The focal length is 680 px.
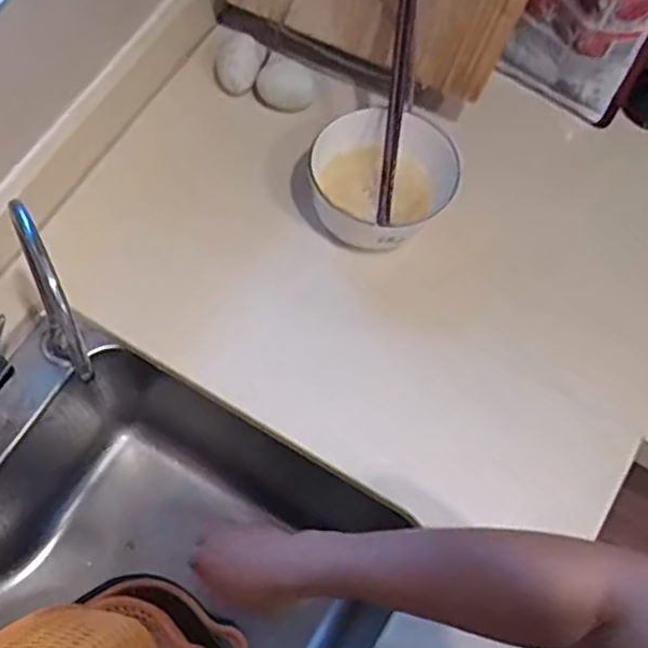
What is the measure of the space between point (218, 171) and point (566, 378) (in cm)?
38.0

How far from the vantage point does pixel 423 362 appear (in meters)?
0.64

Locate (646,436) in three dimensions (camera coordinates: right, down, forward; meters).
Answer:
(0.271, 0.108, 0.647)

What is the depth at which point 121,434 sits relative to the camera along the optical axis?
0.74 metres

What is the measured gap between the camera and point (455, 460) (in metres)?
0.62

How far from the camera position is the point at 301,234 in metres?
0.69

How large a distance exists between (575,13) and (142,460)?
23.69 inches

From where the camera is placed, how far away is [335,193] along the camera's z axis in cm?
68.7

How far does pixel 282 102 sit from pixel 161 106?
0.396ft

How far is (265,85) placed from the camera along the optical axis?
74.2 cm

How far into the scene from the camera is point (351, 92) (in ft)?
2.52

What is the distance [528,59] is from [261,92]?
0.27m

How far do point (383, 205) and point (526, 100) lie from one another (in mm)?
226

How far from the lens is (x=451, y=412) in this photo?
0.64 m

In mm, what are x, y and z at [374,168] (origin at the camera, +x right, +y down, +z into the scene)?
(36, -132, 682)

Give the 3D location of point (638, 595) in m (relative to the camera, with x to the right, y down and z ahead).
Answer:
(0.160, 0.146, 0.371)

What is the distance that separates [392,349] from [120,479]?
33.4 centimetres

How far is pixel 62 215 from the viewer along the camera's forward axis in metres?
0.65
